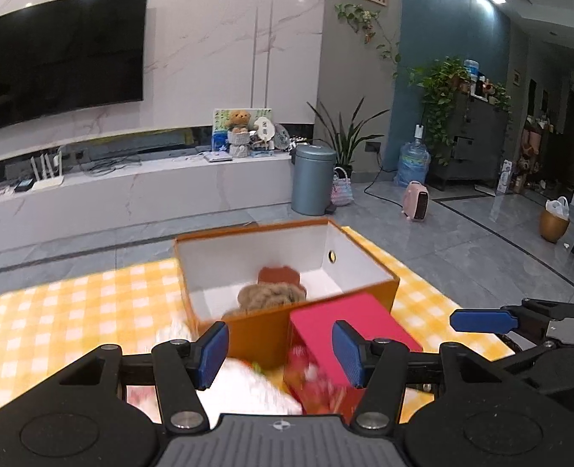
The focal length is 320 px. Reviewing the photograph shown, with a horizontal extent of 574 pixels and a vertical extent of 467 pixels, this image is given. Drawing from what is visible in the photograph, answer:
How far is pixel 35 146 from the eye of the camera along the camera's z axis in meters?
1.365

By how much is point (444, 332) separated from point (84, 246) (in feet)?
5.389

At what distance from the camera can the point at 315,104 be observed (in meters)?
2.116

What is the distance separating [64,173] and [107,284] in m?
1.442

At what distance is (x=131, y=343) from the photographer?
16.49 inches

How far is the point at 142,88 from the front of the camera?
148.5 centimetres

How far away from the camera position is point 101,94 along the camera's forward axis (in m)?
1.385

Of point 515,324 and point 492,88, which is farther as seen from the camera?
point 492,88

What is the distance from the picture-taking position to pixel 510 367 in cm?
11.5

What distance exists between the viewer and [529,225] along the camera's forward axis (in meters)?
2.216

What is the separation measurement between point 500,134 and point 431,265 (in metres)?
2.461

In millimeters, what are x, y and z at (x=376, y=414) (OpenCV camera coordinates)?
(20, 40, 60)

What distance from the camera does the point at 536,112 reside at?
12.001 ft

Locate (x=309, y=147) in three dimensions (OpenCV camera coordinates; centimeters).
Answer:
(13.4, -51.2, 183.6)

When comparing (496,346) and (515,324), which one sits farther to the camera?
(496,346)

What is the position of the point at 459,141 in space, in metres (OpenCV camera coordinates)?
(1.588, -0.862, 2.512)

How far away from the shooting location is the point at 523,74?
123.55 inches

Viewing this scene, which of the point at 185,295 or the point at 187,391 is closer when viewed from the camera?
the point at 187,391

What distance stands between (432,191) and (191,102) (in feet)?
6.995

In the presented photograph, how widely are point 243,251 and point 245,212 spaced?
1.369 m

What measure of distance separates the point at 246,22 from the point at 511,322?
205.6 centimetres

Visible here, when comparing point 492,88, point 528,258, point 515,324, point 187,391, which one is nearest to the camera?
point 187,391

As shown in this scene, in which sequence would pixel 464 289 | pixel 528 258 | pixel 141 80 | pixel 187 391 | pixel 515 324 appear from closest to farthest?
pixel 187 391, pixel 515 324, pixel 464 289, pixel 141 80, pixel 528 258
